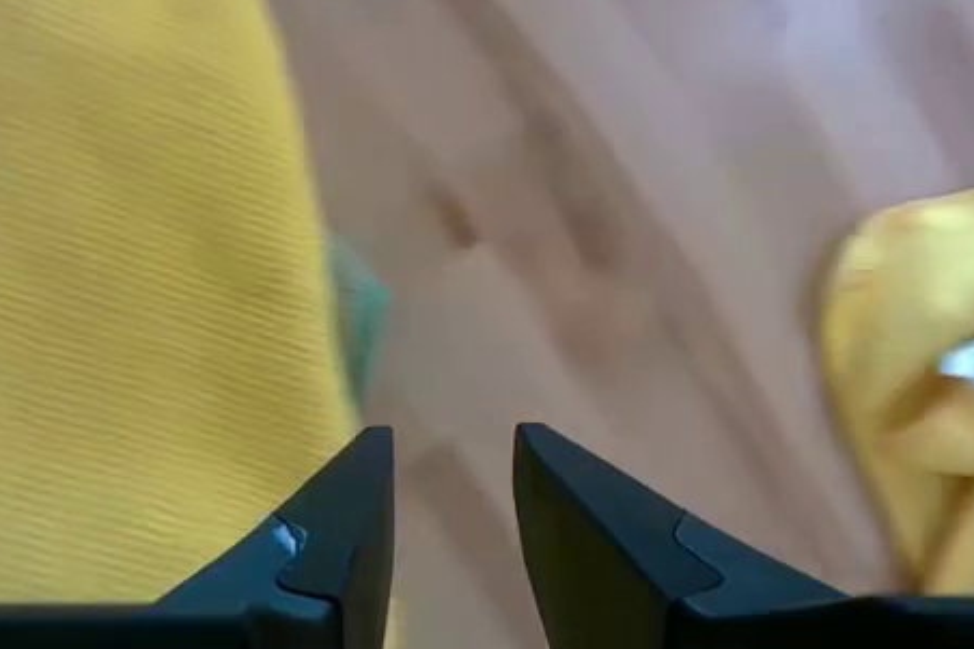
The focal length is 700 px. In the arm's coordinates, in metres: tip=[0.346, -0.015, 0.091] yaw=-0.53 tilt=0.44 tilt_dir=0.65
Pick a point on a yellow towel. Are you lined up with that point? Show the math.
Yellow towel: pixel (964, 270)
Spot straight below the gripper: (381, 421)
Gap right in the picture ≈ 0.207 m
Gap up in the picture ≈ 0.050 m
Picture right, in the arm's axes = (cos(yaw), sin(yaw)) = (cos(-0.53), sin(-0.53)) = (0.863, -0.506)
Picture up, in the arm's axes = (-sin(yaw), cos(yaw)) = (0.506, 0.863)
Move = gap right × picture right + gap up × picture up = 0.207 × (0.863, -0.506) + 0.050 × (0.506, 0.863) = (0.204, -0.062) m
Target = tip + move = (0.346, -0.015) + (0.204, -0.062) = (0.550, -0.077) m
Distance to move = √(0.204² + (-0.062)²) = 0.213 m
Lined up (within 0.02 m)? 0.213 ≥ 0.02, so no
